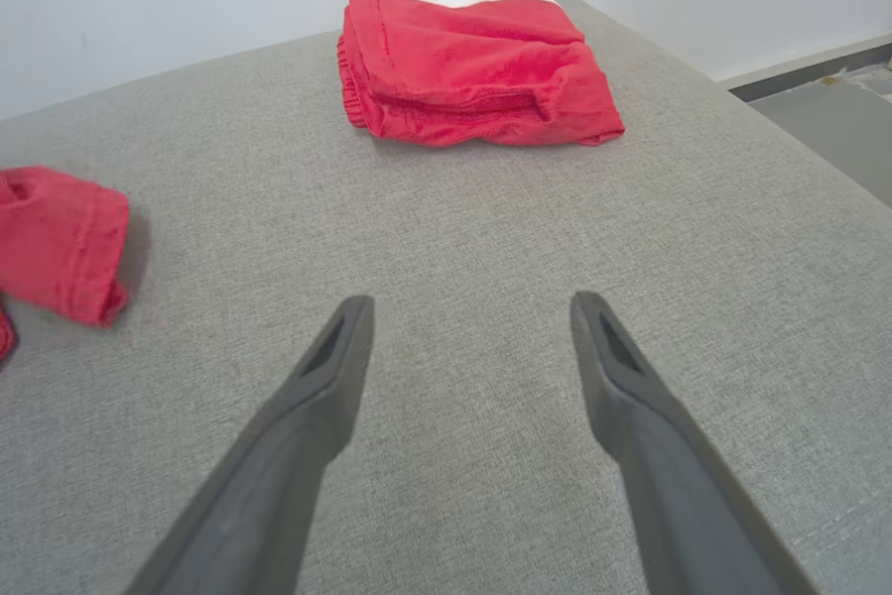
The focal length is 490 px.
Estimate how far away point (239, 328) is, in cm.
21.3
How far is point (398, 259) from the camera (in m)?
0.233
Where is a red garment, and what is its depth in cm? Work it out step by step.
Pixel: (464, 67)
Endpoints: (339, 59), (604, 75)
Span in pixels = √((604 − 339)² + (75 − 59)²) = 265 px
True span ≈ 15.4 cm
Distance from the camera = focal length × true span ÷ span in pixels = 490 × 15.4 ÷ 265 = 28.5 cm
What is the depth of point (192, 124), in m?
0.320
